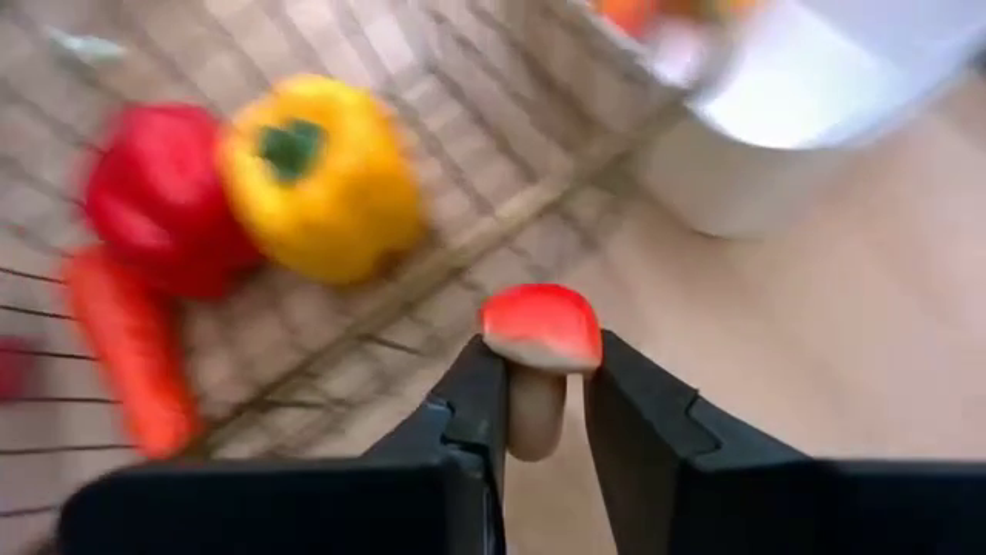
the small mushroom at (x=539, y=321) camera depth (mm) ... 88
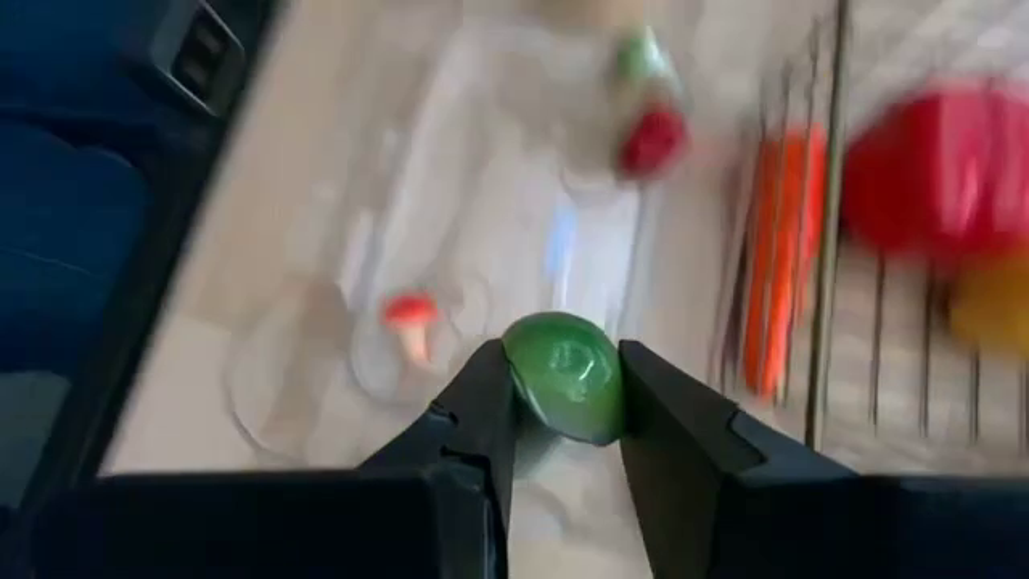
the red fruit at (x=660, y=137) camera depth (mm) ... 267
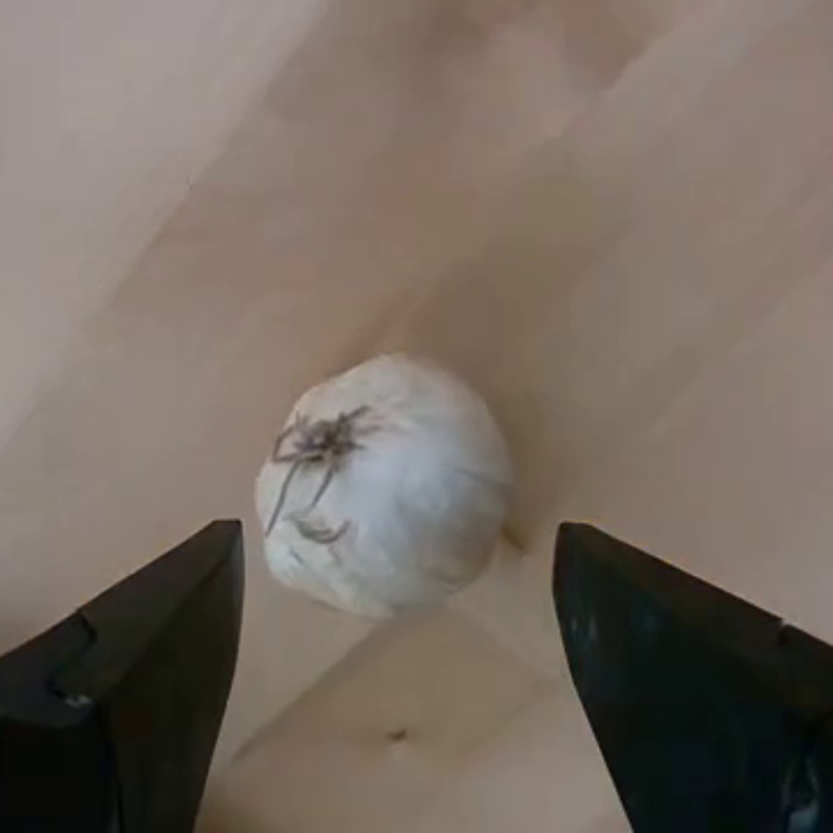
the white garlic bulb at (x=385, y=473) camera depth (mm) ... 118
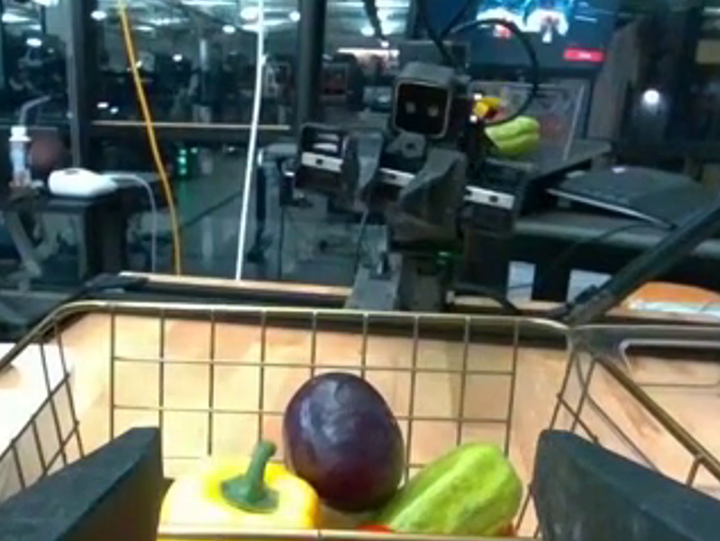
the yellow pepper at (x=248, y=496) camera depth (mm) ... 313
